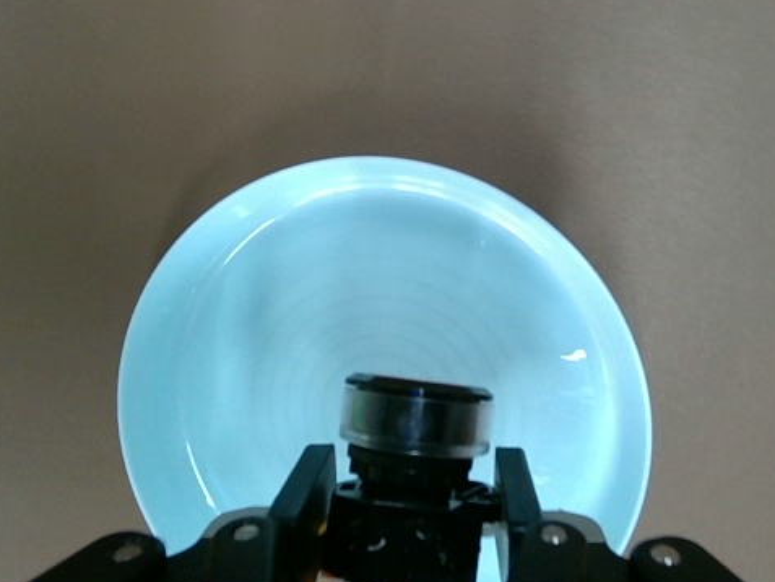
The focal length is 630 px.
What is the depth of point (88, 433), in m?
0.246
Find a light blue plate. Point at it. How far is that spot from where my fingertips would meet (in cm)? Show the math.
Where the fingertips would meet: at (419, 485), depth ≈ 16.4 cm
Light blue plate: at (338, 269), depth ≈ 21.9 cm
Ahead = object depth - fingertip depth = 21.9 - 16.4 = 5.5 cm
Right of the fingertips ≈ -3.2 cm
Down from the fingertips ≈ -5.5 cm
Total distance = sqrt(ahead^2 + right^2 + down^2) = sqrt(5.5^2 + (-3.2)^2 + (-5.5)^2) = 8.4 cm
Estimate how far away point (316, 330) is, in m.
0.224
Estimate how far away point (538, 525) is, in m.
0.118
